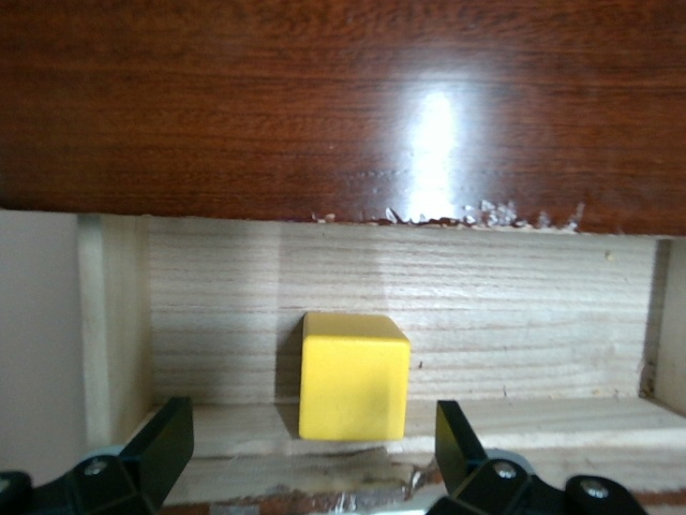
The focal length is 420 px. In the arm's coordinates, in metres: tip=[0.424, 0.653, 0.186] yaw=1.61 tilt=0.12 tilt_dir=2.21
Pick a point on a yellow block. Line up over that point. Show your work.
Yellow block: at (356, 354)
Spot straight below the gripper: (316, 390)
Gap right in the picture ~ 0.018 m
Gap up in the picture ~ 0.015 m
Picture right, in the arm's axes = (cos(yaw), sin(yaw)) = (cos(1.61), sin(1.61)) = (-0.039, 0.999)
Picture up, in the arm's axes = (-sin(yaw), cos(yaw)) = (-0.999, -0.039)
Move = gap right * picture right + gap up * picture up = 0.018 * (-0.039, 0.999) + 0.015 * (-0.999, -0.039) = (-0.016, 0.017) m
Target = tip + move = (0.424, 0.653) + (-0.016, 0.017) = (0.408, 0.670) m
Length of the move = sqrt((-0.016)**2 + 0.017**2) = 0.023 m
Lined up to begin with (within 0.02 m)? 0.023 >= 0.02, so no
